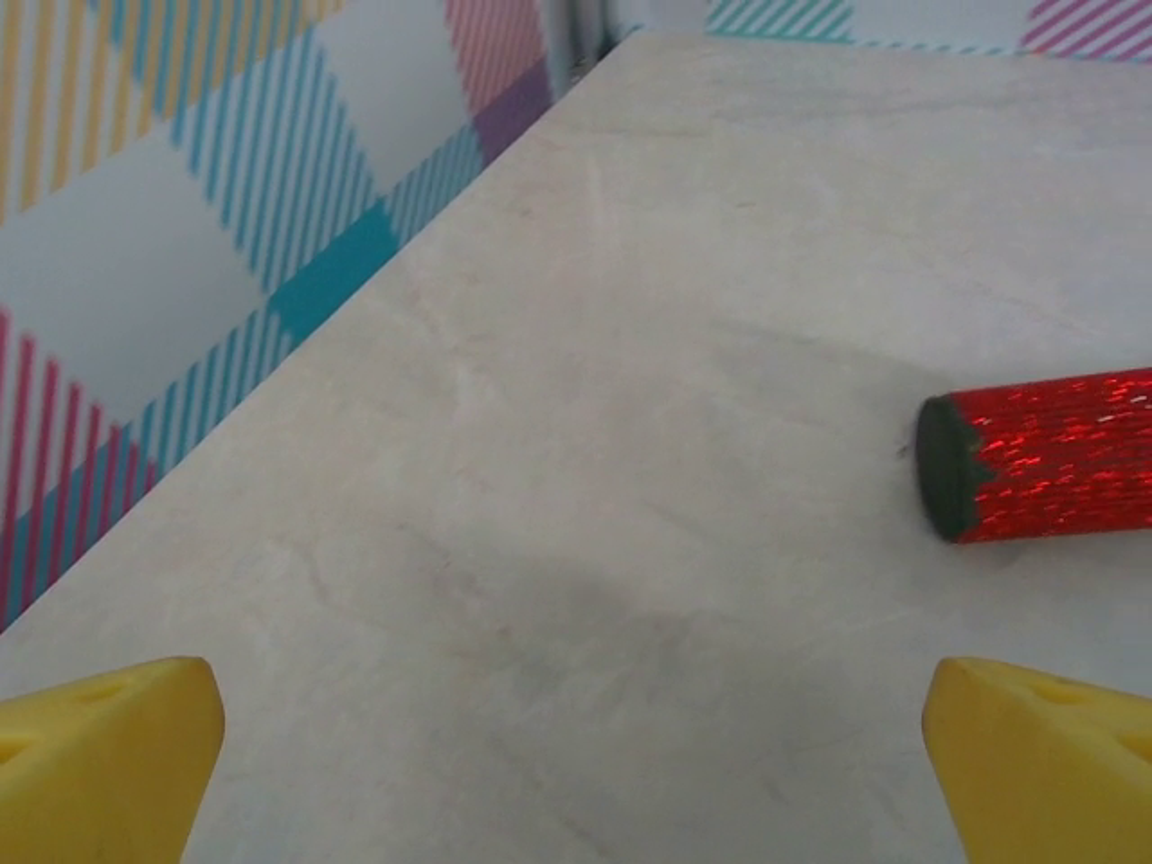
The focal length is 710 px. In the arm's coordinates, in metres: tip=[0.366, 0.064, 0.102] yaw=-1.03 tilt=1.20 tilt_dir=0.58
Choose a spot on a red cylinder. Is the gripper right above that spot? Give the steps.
Red cylinder: pixel (1046, 458)
Where the gripper would land: (617, 849)
Gap right in the picture ≈ 0.105 m
Gap up in the picture ≈ 0.066 m
Picture right, in the arm's axes = (cos(yaw), sin(yaw)) = (cos(-1.03), sin(-1.03)) = (0.515, -0.857)
Picture up, in the arm's axes = (-sin(yaw), cos(yaw)) = (0.857, 0.515)
Move = gap right * picture right + gap up * picture up = 0.105 * (0.515, -0.857) + 0.066 * (0.857, 0.515) = (0.111, -0.056) m
New position = tip + move = (0.366, 0.064) + (0.111, -0.056) = (0.477, 0.008) m
Length of the move = sqrt(0.111^2 + (-0.056)^2) = 0.124 m
Lined up (within 0.02 m)? 0.124 >= 0.02, so no
